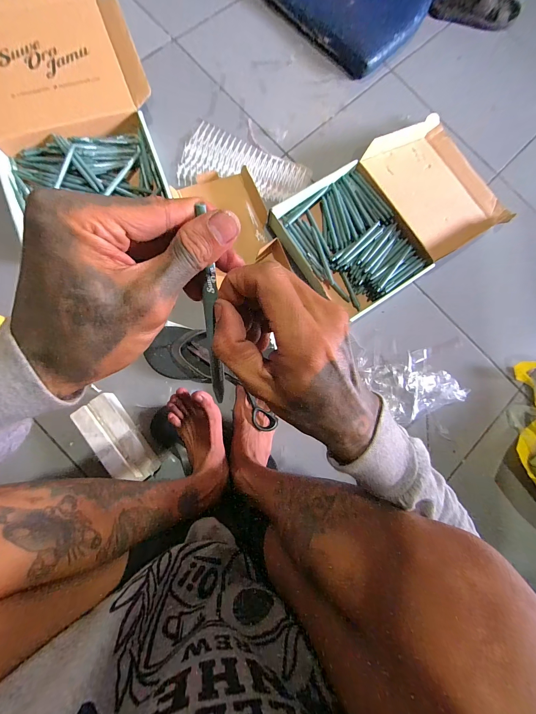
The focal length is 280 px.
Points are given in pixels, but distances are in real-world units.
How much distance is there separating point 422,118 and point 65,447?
1.135m

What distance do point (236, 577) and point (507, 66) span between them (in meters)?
1.319

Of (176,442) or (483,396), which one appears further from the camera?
(483,396)

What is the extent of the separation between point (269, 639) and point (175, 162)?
833 mm

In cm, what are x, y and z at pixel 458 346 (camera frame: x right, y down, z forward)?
(45.4, -2.5, 68.0)

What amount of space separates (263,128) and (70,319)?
2.555ft

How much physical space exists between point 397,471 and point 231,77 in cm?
91.8

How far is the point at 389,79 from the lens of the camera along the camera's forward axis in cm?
73.6

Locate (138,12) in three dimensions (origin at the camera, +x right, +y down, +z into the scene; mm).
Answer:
(-308, -819, 677)

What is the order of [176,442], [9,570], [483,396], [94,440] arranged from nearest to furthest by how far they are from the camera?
1. [9,570]
2. [94,440]
3. [176,442]
4. [483,396]

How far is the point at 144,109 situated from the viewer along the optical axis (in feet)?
2.117

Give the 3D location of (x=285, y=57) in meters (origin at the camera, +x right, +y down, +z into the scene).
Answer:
(0.043, -0.754, 0.715)

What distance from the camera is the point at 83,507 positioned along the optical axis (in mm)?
273

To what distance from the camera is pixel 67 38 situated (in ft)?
1.909

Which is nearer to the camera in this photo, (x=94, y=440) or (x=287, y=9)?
(x=94, y=440)

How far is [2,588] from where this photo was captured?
0.193 meters

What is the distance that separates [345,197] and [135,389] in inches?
25.15

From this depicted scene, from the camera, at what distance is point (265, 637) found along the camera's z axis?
9.85 inches

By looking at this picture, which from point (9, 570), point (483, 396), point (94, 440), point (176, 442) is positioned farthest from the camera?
point (483, 396)

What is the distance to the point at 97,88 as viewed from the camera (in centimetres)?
59.0

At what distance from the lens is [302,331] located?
14.9cm

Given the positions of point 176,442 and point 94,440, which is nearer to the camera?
point 94,440

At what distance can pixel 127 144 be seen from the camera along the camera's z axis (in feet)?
2.049
